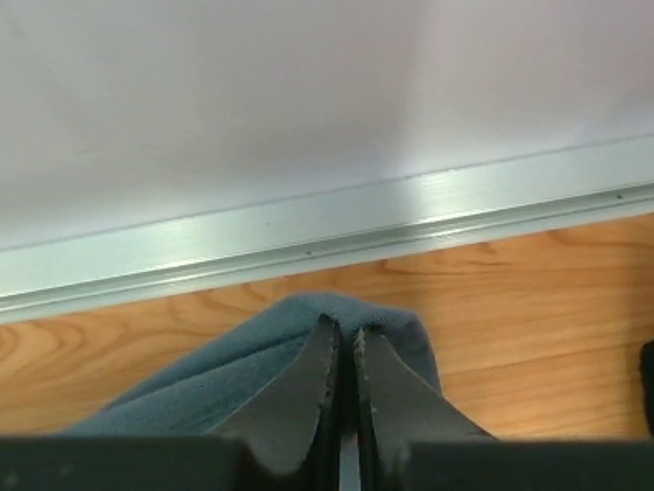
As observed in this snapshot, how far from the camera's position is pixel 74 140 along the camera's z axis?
199 mm

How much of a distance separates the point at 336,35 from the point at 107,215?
137 mm

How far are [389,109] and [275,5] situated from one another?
0.068 m

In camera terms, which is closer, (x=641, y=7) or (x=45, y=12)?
(x=45, y=12)

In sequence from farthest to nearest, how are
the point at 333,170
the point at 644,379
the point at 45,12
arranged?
the point at 333,170 > the point at 644,379 > the point at 45,12

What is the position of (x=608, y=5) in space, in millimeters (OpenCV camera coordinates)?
(77, -65, 169)

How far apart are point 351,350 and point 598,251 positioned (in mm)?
153

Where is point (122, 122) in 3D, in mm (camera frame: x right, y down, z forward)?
(-61, -37, 193)

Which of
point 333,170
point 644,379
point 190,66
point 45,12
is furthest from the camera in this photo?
point 333,170

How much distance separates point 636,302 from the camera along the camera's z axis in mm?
234

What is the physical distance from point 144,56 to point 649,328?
196 millimetres

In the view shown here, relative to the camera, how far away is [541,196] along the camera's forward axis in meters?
0.263

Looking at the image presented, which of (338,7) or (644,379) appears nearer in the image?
(338,7)

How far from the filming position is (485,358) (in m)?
0.237

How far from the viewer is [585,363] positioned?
23.2cm

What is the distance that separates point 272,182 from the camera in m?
0.254

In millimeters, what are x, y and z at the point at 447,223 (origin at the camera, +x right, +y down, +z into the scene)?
(50, -9, 262)

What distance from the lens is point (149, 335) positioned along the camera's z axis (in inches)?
10.19

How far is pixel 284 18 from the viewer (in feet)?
0.511

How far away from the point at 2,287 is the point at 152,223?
69 millimetres

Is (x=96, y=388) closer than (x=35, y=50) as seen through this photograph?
No

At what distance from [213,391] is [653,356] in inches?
6.00

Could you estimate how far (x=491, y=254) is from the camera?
0.247 meters
